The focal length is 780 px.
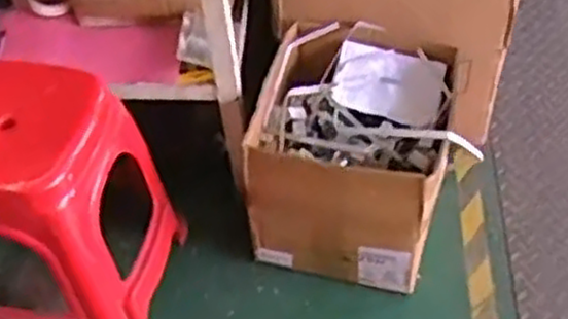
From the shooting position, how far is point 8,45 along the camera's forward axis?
157.1 cm

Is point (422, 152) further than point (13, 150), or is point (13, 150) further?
point (422, 152)

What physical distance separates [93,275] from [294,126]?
1.472ft

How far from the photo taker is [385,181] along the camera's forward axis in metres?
1.29

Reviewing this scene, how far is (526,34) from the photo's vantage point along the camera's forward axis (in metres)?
1.97

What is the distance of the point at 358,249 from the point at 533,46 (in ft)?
2.73

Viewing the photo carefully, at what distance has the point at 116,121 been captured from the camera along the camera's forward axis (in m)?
1.31

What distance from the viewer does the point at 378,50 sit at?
150.2 centimetres

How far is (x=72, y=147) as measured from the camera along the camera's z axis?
1.20 meters

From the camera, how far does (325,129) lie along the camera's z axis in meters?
1.46

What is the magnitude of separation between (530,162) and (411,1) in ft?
1.63

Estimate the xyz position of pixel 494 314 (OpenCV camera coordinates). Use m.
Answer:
(0.406, 0.299, 1.492)

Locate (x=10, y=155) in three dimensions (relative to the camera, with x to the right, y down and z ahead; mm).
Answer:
(-417, -5, 1209)

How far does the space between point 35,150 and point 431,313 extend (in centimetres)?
79.0

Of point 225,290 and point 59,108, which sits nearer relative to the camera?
point 59,108

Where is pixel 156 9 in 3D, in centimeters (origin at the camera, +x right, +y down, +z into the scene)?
(-24.0, -28.3, 148.7)

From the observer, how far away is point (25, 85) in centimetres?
129.6

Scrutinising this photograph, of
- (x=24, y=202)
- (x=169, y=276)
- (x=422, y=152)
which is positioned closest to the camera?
(x=24, y=202)

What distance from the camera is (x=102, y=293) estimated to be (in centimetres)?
136.5

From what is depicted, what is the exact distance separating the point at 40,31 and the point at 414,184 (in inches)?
31.84

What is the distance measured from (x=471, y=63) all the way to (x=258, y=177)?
514 mm

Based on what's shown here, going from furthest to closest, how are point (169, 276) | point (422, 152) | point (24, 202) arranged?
point (169, 276) > point (422, 152) > point (24, 202)

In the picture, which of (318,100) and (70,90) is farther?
(318,100)
